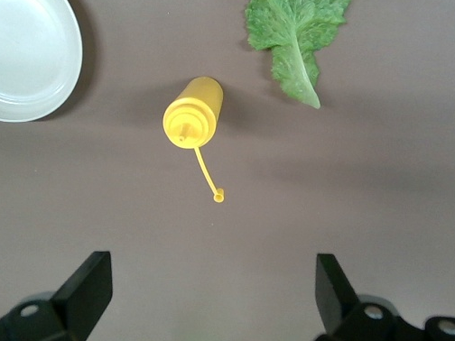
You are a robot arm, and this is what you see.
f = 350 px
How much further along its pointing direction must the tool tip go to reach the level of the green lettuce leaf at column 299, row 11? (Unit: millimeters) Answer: 251
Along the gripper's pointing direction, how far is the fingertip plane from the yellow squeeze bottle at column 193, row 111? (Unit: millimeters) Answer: 147
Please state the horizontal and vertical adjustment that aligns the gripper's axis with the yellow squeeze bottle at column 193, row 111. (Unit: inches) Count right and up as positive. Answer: -1.1, 2.5
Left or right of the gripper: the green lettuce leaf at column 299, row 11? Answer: right
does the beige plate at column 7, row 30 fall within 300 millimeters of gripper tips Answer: No.
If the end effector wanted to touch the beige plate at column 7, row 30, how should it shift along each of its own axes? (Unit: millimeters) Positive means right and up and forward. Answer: -267, 155, 276
